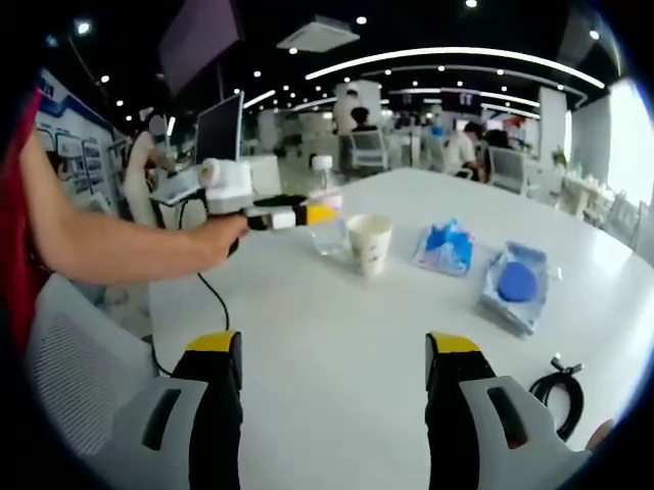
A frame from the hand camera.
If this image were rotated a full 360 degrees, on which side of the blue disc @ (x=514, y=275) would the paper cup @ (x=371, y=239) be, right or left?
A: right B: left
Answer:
B: left
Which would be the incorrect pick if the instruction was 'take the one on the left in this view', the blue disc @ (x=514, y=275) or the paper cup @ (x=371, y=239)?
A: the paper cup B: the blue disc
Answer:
B: the blue disc
